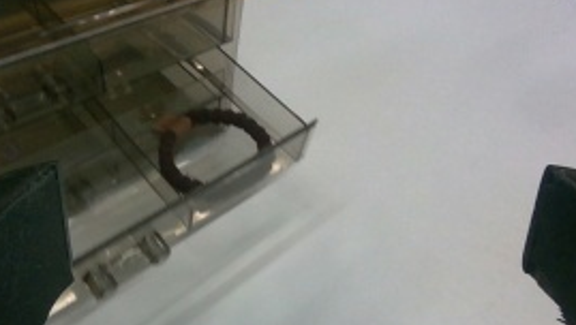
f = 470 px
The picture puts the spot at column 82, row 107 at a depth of 21.0 cm.
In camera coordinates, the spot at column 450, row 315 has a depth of 25.1 cm.
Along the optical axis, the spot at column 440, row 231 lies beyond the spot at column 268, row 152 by 6.8 cm.
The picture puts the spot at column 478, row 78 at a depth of 40.4 cm.
